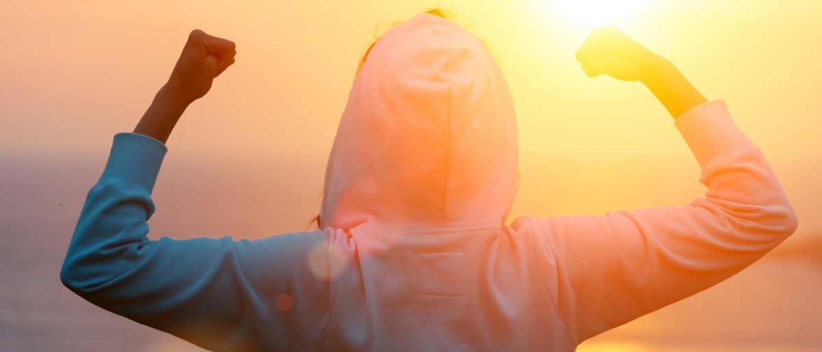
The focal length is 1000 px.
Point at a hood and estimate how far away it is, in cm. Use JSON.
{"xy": [423, 134], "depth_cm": 137.9}
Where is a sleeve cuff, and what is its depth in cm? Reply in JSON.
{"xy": [712, 133], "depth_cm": 141.5}
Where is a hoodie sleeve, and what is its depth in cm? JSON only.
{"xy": [665, 236], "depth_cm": 136.1}
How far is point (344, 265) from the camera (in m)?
1.326
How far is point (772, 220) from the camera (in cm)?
136.1
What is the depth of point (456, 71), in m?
1.442
